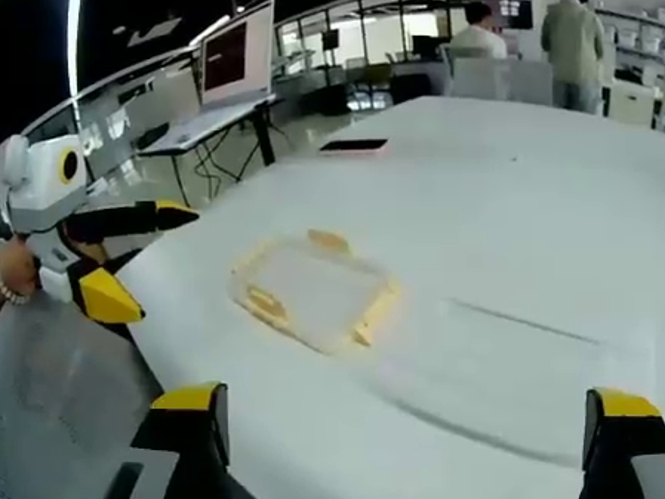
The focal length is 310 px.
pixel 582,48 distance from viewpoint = 1477 mm
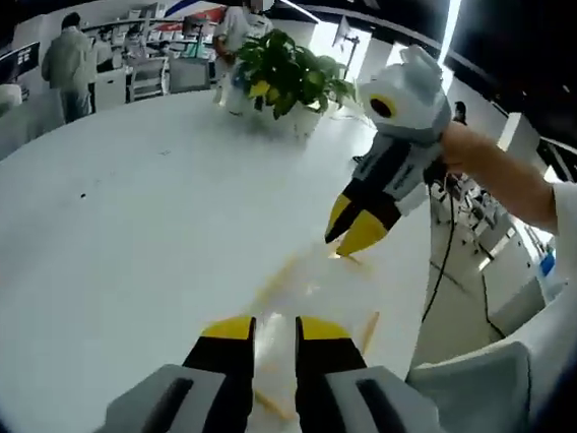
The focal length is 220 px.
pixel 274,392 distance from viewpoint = 166 mm
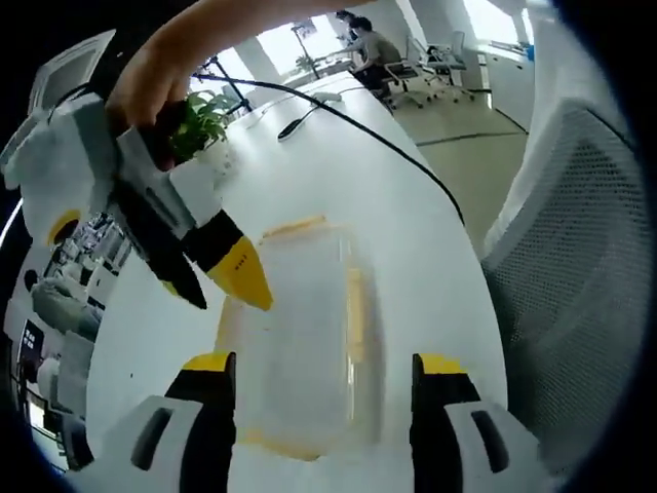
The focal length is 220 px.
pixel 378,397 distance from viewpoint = 150 mm
